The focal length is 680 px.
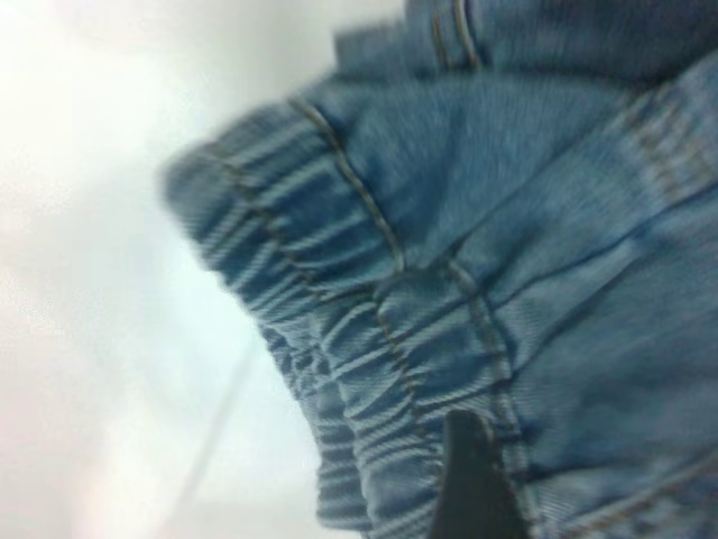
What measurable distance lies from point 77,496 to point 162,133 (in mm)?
189

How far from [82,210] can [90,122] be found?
36 millimetres

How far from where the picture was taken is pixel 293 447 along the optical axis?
285 millimetres

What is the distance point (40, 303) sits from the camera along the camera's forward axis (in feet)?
0.98

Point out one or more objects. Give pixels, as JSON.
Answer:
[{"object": "waistband", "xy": [337, 337]}]

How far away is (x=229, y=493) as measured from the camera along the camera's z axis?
0.30 metres

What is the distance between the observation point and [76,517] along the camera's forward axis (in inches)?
13.23

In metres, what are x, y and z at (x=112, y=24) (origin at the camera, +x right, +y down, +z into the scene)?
(-0.084, -0.088, 0.240)

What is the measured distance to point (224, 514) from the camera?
0.31 metres

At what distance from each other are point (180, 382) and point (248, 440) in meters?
0.04

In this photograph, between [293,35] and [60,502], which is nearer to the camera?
[293,35]

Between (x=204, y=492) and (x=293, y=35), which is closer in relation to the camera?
(x=293, y=35)

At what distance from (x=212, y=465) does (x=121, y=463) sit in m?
0.05

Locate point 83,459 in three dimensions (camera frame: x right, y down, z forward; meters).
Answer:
(-0.127, 0.086, 0.323)

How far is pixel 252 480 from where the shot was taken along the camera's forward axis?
0.975ft

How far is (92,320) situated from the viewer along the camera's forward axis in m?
0.29

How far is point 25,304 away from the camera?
0.30 m
